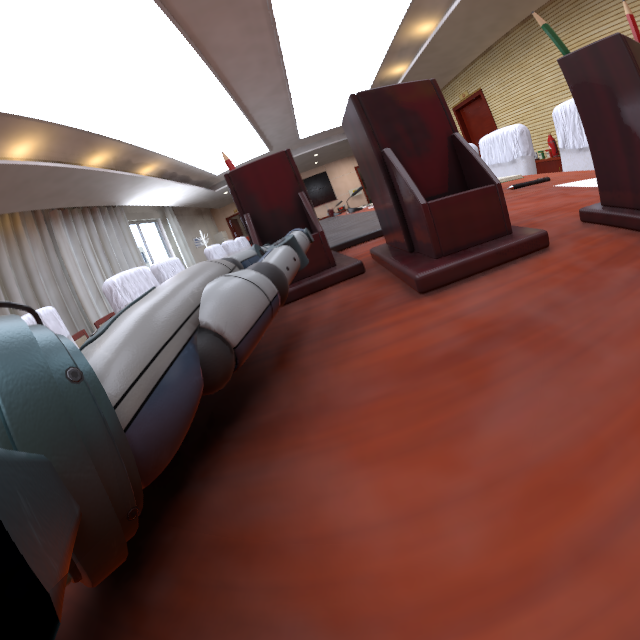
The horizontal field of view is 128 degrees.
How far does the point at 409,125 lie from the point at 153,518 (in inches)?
9.44

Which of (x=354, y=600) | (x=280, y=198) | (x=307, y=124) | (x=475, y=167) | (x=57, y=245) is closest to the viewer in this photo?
(x=354, y=600)

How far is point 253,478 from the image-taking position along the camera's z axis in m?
0.070

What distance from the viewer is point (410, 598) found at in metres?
0.029

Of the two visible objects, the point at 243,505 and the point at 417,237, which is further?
the point at 417,237

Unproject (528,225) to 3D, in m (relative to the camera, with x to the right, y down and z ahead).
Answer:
(0.180, -0.082, 0.192)

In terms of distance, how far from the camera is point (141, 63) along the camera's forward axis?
1.391 meters

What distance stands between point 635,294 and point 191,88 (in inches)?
143.98

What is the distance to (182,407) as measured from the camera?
62 millimetres

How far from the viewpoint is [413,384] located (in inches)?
3.30

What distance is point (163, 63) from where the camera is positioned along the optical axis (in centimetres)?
155.1

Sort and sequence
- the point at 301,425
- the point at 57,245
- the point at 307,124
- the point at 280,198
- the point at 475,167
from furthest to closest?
the point at 307,124
the point at 57,245
the point at 280,198
the point at 475,167
the point at 301,425

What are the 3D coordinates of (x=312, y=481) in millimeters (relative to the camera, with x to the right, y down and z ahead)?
(-2, 40, 63)

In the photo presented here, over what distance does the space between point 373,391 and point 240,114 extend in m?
4.720

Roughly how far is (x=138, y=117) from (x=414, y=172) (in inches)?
144.23

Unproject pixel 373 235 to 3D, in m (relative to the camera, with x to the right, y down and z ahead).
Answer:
(0.077, -0.121, 0.393)

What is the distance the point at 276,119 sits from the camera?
4.194 metres

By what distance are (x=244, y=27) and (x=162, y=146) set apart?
2.375 m

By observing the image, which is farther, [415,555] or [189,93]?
[189,93]

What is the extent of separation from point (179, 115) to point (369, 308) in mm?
4006

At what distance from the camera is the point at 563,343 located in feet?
0.218

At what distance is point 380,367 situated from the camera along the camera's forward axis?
100 mm
